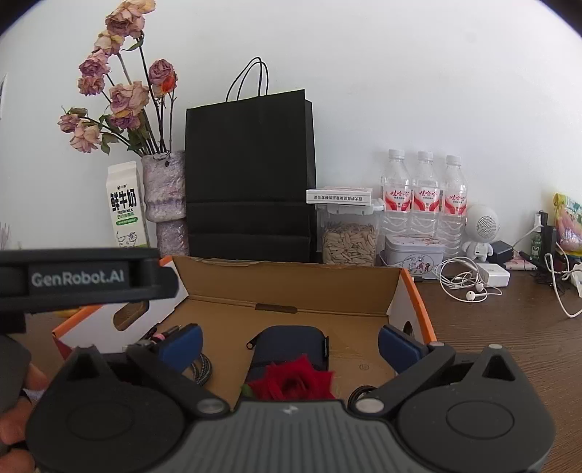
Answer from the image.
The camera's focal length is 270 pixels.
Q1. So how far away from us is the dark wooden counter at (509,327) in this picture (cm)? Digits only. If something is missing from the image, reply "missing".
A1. 27.7

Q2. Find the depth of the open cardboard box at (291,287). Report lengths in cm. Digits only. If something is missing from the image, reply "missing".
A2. 34.9

